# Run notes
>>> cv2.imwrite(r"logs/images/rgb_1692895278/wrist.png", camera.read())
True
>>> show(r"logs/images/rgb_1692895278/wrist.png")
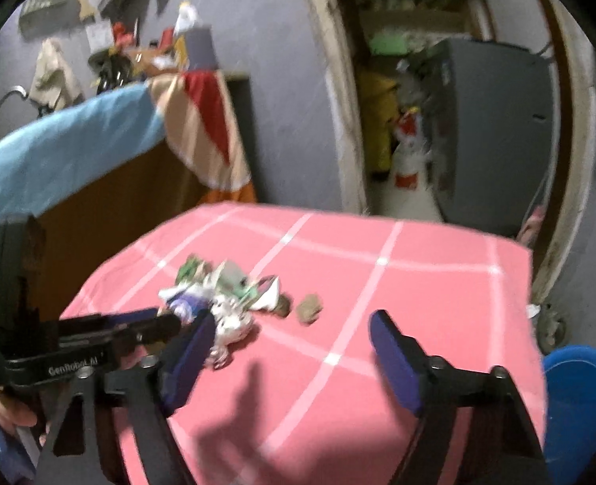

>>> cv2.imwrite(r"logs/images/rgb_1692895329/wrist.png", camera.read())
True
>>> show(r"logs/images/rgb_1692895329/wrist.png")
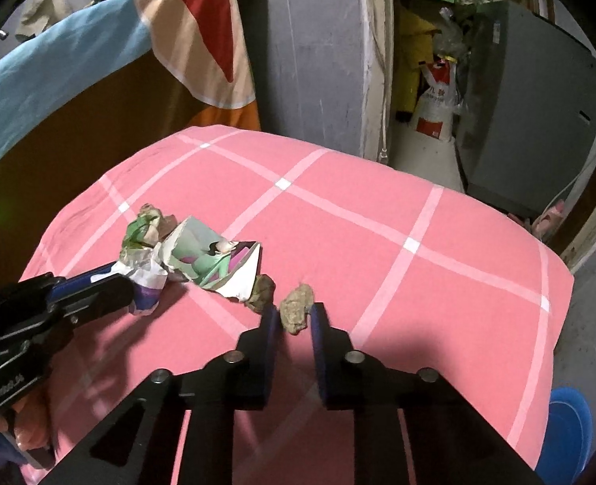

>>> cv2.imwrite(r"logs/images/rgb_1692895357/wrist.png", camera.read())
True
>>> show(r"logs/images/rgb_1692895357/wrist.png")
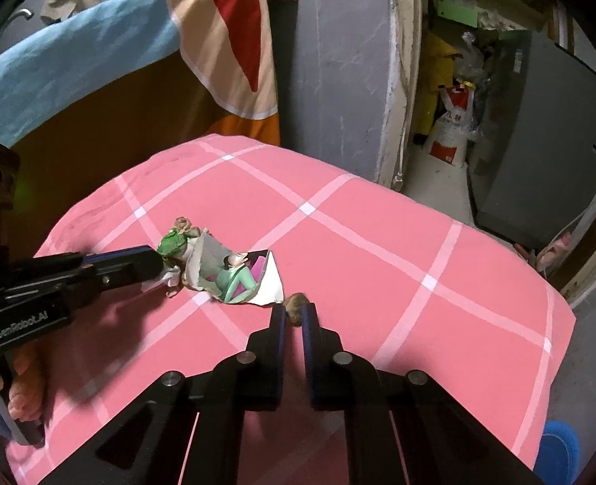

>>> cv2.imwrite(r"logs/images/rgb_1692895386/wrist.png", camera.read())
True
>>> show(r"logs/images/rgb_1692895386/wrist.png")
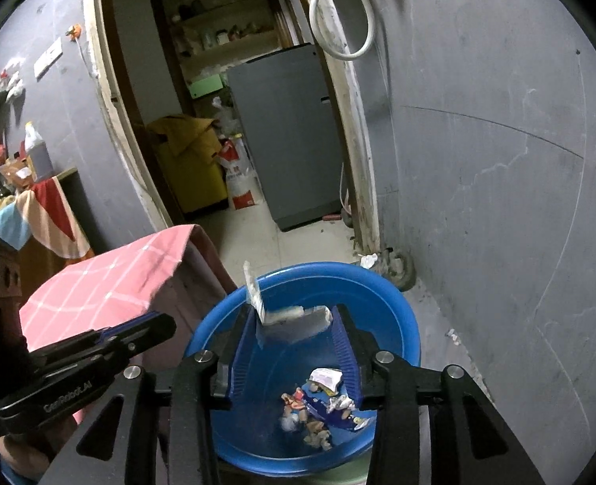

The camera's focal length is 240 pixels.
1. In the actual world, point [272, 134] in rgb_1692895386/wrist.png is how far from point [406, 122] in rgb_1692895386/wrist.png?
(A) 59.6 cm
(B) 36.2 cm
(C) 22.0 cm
(A) 59.6 cm
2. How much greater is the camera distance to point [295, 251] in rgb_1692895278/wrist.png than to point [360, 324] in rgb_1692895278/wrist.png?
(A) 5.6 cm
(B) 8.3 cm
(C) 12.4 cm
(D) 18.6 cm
(B) 8.3 cm
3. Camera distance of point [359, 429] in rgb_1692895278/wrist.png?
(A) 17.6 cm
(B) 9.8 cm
(B) 9.8 cm
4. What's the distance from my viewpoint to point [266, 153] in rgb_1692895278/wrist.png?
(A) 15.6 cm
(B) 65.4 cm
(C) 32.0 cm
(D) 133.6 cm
(B) 65.4 cm
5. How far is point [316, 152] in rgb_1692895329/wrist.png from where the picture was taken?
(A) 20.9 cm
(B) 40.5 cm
(A) 20.9 cm
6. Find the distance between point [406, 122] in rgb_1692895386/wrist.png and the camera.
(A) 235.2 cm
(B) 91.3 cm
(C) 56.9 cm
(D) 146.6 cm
(C) 56.9 cm
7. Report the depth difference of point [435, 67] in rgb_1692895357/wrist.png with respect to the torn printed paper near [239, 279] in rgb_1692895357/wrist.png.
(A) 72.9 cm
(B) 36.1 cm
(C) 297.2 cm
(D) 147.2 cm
(A) 72.9 cm
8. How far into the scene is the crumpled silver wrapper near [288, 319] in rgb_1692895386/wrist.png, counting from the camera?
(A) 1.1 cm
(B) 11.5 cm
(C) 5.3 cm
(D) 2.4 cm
(B) 11.5 cm
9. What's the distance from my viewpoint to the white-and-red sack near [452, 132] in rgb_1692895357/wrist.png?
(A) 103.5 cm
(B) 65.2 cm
(A) 103.5 cm
